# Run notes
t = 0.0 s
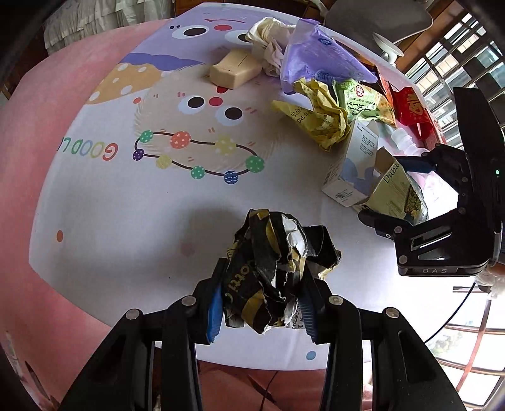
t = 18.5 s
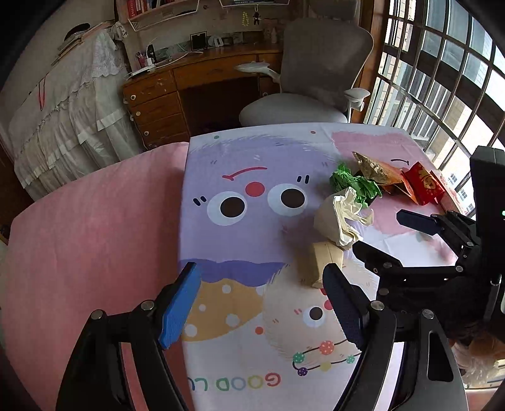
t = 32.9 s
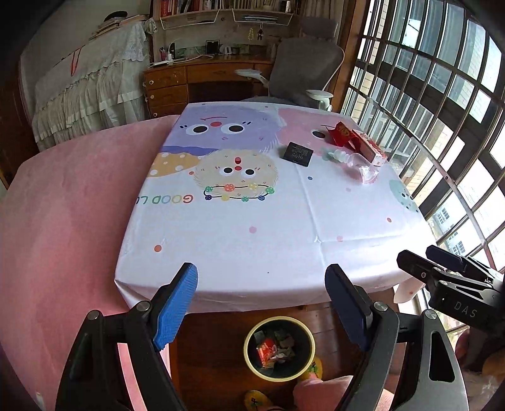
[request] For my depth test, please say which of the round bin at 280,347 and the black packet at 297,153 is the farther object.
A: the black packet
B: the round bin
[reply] B
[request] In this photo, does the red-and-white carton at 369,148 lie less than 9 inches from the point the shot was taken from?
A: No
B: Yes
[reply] A
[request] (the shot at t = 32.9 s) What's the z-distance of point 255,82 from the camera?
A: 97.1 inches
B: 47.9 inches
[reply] B
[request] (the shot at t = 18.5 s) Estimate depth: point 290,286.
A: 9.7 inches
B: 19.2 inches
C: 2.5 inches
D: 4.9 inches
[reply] A
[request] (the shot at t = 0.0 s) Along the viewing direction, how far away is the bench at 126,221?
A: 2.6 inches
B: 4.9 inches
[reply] B
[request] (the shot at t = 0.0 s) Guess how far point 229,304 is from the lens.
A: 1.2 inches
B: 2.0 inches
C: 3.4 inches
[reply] C
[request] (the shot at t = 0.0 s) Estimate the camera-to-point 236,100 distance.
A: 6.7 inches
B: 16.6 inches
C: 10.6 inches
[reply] A
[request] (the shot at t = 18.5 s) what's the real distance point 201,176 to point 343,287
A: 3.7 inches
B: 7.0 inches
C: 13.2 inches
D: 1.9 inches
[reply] C
